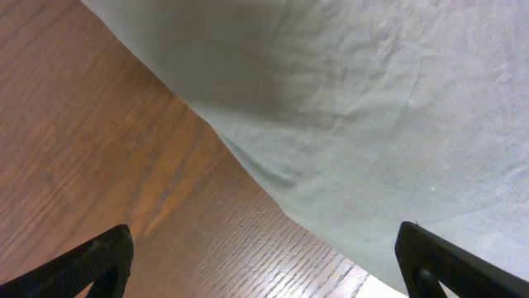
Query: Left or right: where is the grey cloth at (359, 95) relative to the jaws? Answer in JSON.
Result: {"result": "right"}
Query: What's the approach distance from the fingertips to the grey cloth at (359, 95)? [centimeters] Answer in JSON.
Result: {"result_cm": 11.2}
